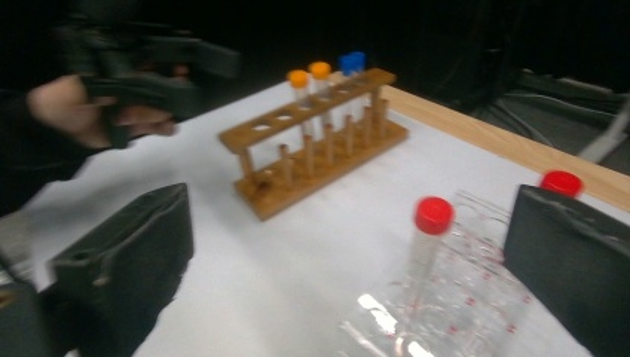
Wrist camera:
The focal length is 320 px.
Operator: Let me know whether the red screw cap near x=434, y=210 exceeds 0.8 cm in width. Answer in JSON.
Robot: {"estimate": true}
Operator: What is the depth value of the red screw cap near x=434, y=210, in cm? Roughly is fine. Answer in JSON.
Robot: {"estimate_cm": 18}
